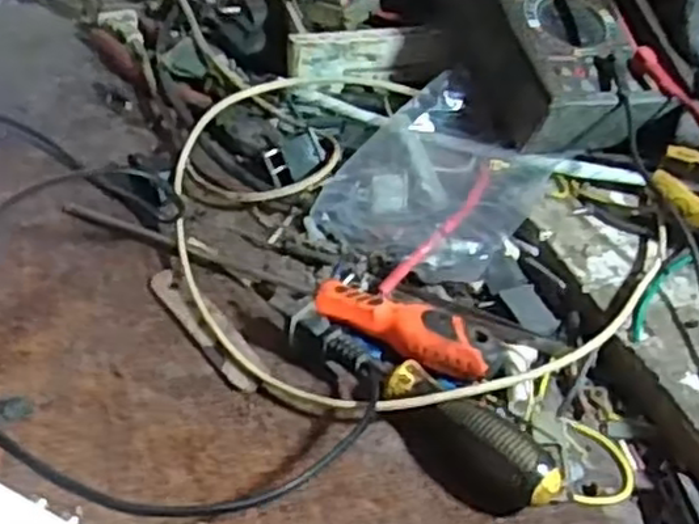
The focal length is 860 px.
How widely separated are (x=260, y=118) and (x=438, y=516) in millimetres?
287

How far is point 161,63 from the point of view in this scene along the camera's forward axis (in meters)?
0.57

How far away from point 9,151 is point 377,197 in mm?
217

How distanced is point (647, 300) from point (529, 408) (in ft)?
0.28

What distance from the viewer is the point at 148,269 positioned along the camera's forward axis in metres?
0.45

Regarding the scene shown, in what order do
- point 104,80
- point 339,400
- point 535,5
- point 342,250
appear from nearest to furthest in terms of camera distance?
point 339,400 → point 342,250 → point 535,5 → point 104,80

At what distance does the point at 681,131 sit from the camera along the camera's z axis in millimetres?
472

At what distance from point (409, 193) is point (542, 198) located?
74 millimetres

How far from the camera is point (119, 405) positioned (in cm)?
38.5

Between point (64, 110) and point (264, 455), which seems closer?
point (264, 455)

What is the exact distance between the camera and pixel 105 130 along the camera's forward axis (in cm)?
54.5

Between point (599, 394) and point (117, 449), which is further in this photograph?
point (599, 394)

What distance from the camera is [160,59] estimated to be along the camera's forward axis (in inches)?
22.56

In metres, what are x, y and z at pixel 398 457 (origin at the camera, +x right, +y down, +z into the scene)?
(0.021, 0.086, 0.376)

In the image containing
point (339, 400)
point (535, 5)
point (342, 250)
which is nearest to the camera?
point (339, 400)

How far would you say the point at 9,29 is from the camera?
2.018 ft

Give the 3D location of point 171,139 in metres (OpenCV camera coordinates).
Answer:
(-0.110, -0.076, 0.535)

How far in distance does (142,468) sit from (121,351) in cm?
6.8

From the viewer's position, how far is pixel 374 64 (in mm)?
577

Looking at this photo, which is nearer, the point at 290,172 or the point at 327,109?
the point at 290,172

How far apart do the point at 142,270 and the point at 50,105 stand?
0.17 meters

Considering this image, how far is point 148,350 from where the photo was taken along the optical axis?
410 mm

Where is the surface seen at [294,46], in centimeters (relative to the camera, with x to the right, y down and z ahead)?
(-3.6, -14.1, 56.4)
